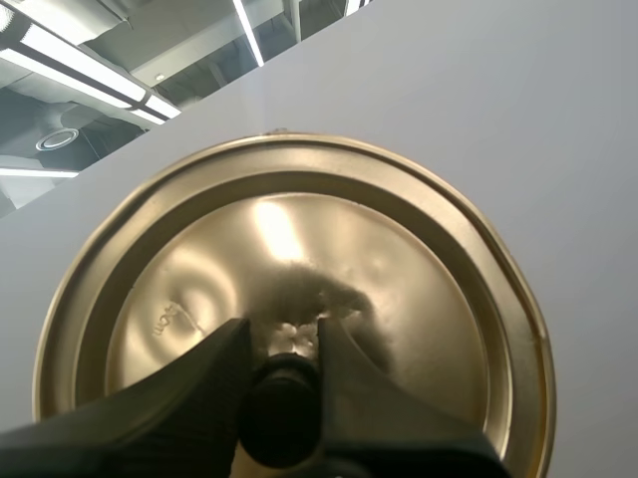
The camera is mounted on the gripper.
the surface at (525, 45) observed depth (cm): 35.9
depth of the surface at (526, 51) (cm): 35.8
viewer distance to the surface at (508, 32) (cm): 36.3
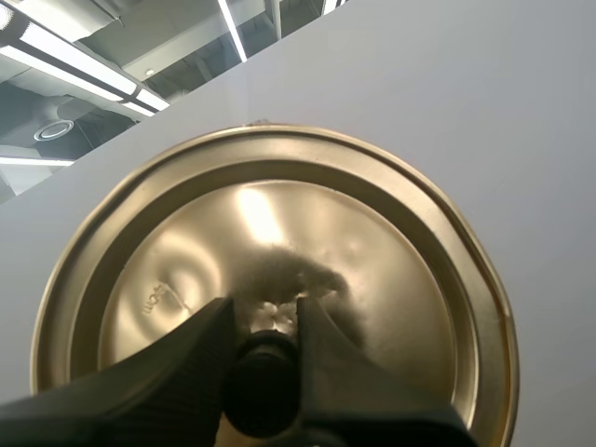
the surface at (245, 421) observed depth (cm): 11.0
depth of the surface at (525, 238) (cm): 27.6
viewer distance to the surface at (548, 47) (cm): 29.8
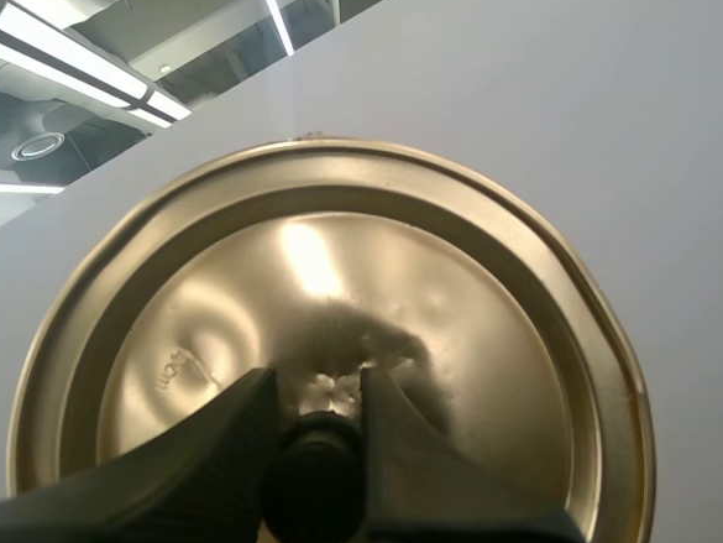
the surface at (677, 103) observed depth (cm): 34.3
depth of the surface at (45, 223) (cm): 37.0
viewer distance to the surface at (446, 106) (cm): 35.8
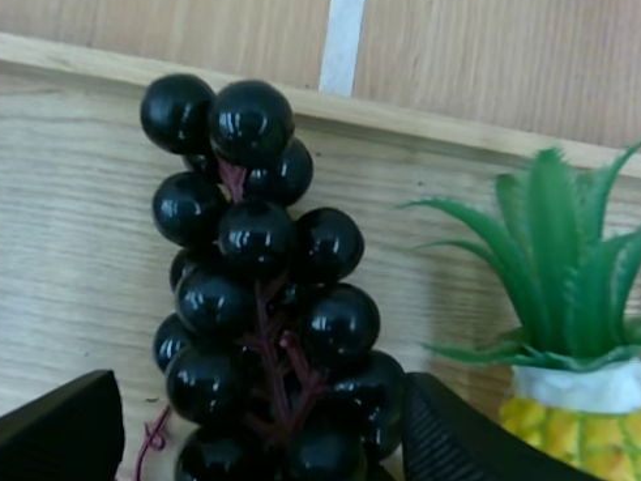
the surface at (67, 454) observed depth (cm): 9.2
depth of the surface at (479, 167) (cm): 17.5
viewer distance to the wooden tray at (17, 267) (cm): 16.1
